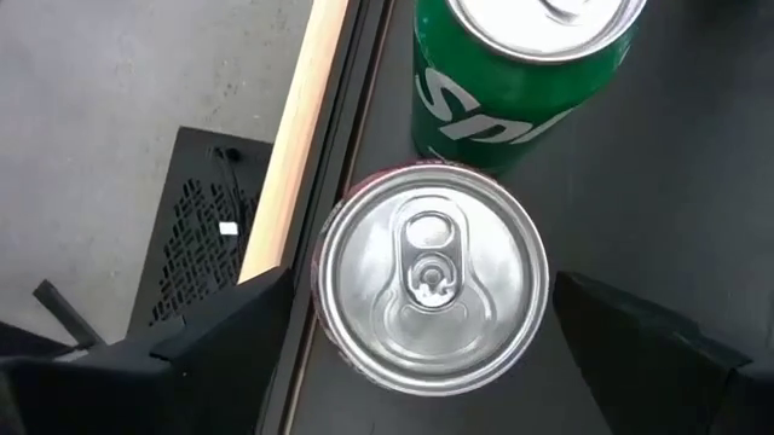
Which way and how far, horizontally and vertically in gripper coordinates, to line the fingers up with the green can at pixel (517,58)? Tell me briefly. It's 21 mm right and 60 mm up.
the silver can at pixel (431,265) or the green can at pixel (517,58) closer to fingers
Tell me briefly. It would be the silver can.
